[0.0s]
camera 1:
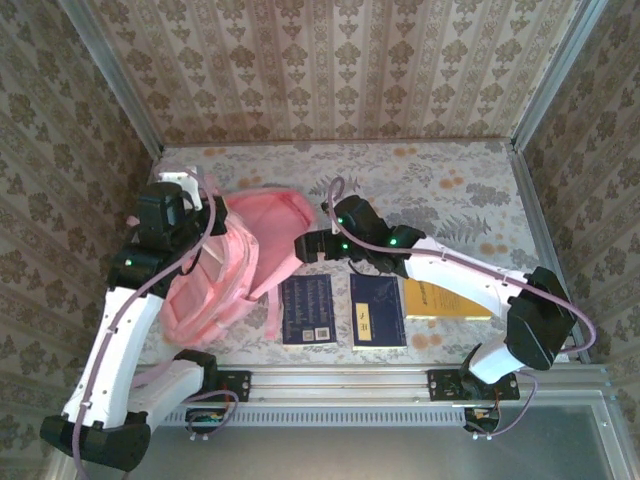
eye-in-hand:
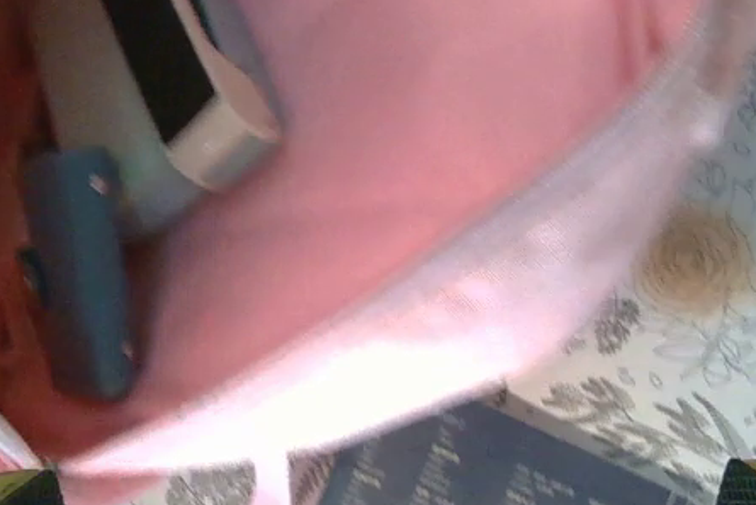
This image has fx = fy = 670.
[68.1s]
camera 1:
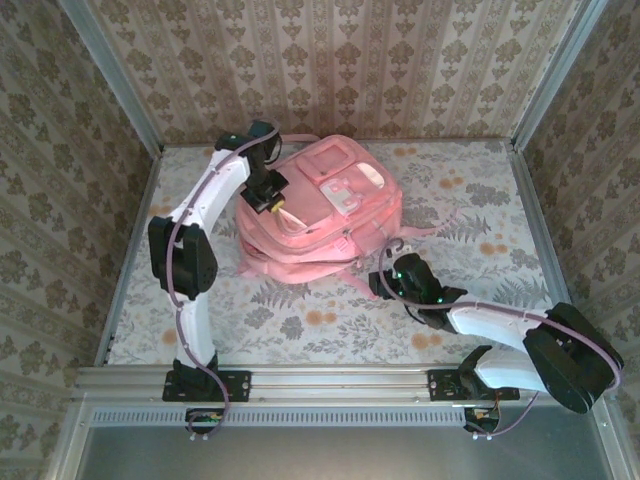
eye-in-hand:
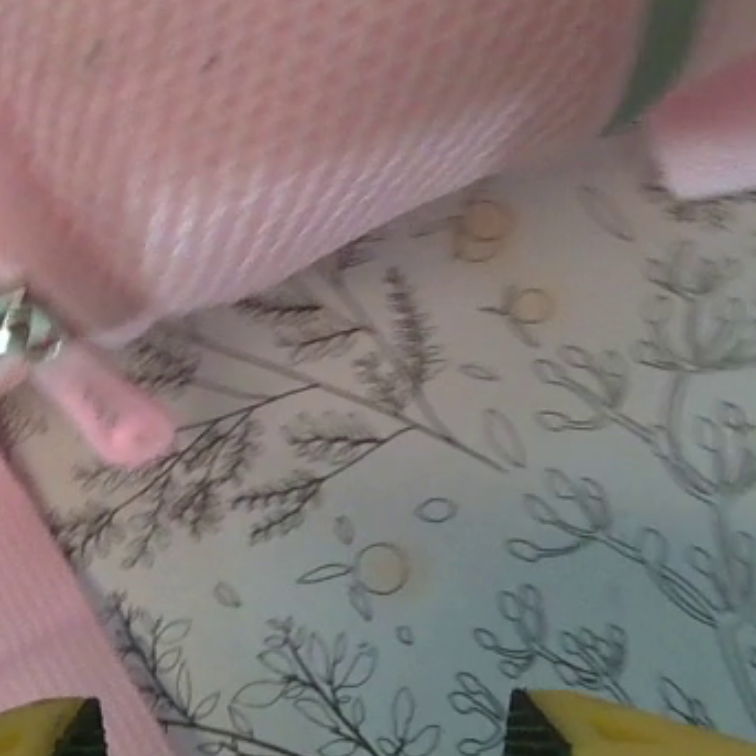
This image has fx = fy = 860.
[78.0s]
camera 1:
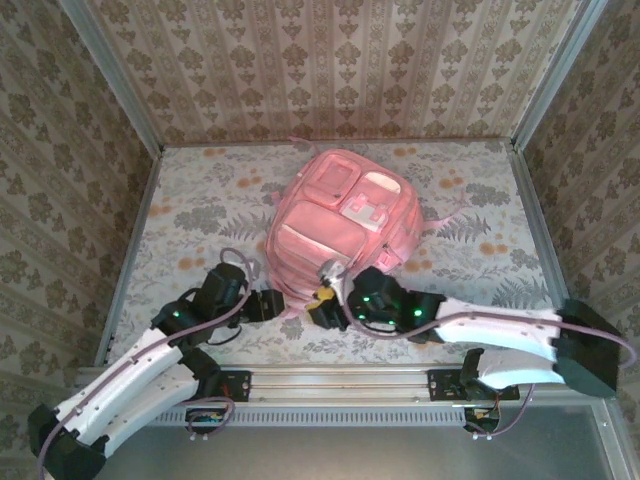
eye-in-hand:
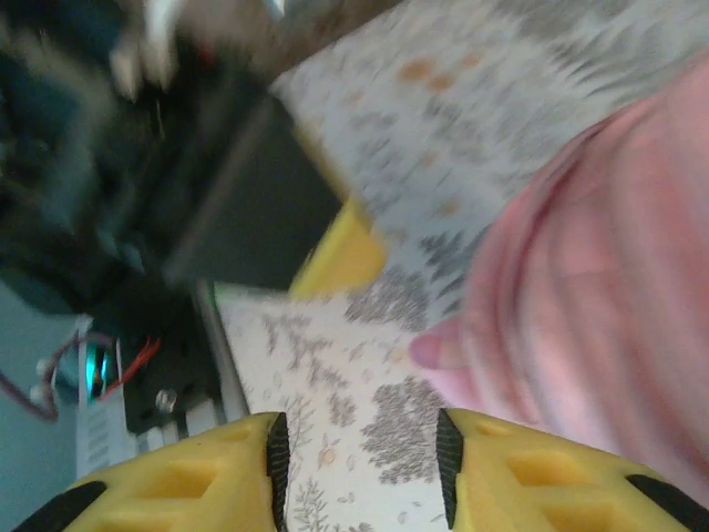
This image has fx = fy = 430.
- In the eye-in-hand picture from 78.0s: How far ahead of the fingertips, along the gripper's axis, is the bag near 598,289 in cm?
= 8.4
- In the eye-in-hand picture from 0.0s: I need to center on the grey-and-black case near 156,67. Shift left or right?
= left
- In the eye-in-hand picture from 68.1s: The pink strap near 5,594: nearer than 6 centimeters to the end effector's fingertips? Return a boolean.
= false
